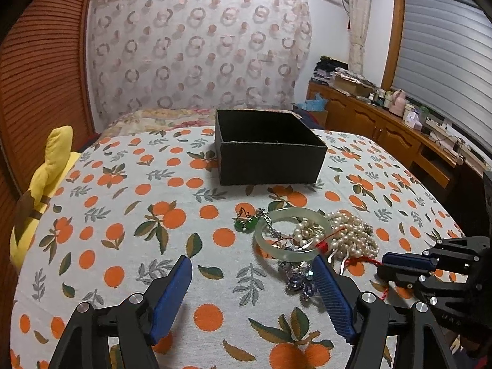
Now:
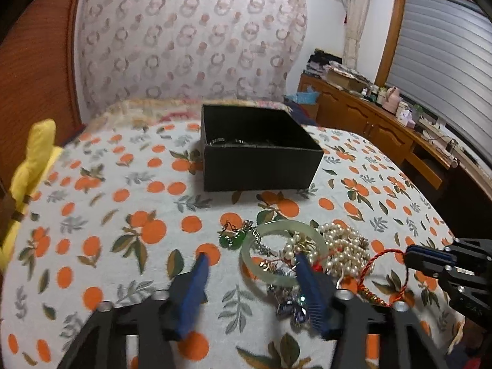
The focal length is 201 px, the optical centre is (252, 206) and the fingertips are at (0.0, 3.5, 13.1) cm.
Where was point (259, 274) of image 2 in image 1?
[270, 251]
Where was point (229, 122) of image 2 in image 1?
[242, 124]
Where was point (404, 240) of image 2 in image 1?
[408, 229]
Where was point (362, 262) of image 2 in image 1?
[367, 246]
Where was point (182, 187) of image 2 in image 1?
[199, 182]
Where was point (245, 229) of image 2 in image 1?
[258, 215]
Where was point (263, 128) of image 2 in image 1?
[273, 130]
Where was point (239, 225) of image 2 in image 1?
[252, 212]
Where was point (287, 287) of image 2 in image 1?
[296, 263]
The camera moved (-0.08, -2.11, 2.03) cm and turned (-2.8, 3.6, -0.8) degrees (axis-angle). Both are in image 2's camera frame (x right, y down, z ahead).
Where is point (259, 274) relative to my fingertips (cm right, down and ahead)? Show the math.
In image 1: (270, 251)
Lens distortion: small
Without the rotation = (270, 251) rotated by (2.8, -3.6, 0.8) degrees = (257, 241)
Shift in y = 241 - 274 = -33 px
Pixels from centre = 241 - 206 = 35 px
Depth = (focal length * move down - pixels from centre * move ahead) / shift = (201 * (-2.11) - 35 * 2.03) / (-33) = (-424.11 - 71.05) / (-33) = -495.16 / (-33) = 15.0 cm
Right of the camera ~ 0.5 cm
Down from the camera ~ 5.3 cm
From the fingertips = (right, down, depth) - fingertips = (0.5, 5.3, 15.0) - (0.0, 3.5, 13.1) = (0.5, 1.8, 1.9) cm
Would closing now pinch that exact spot? no
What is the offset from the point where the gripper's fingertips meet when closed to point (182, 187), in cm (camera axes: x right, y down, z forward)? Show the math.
In image 1: (199, 182)
Lens distortion: small
Without the rotation = (199, 182) rotated by (2.8, -3.6, 0.8) degrees = (185, 171)
Shift in y = 171 - 187 = -16 px
Pixels from centre = 171 - 206 = -35 px
Depth = (focal length * move down - pixels from centre * move ahead) / shift = (201 * (-2.11) - (-35) * 2.03) / (-16) = (-424.11 - (-71.05)) / (-16) = -353.06 / (-16) = 22.1 cm
Right of the camera ~ -8.1 cm
Down from the camera ~ -2.1 cm
From the fingertips = (right, down, depth) - fingertips = (-8.1, -2.1, 22.1) - (0.0, 3.5, 13.1) = (-8.1, -5.6, 9.0) cm
Would closing now pinch that exact spot? no
